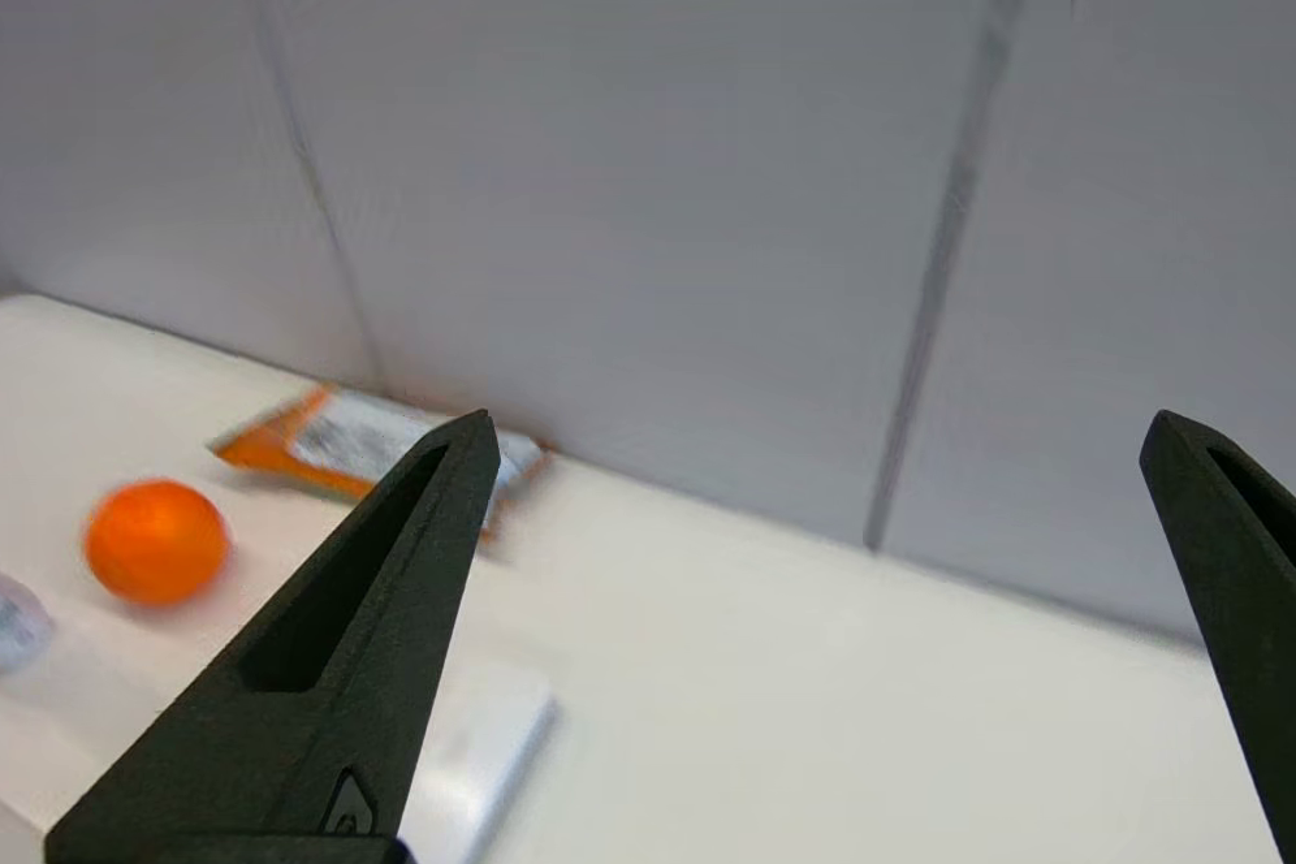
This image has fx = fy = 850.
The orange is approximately 0.084m in width.
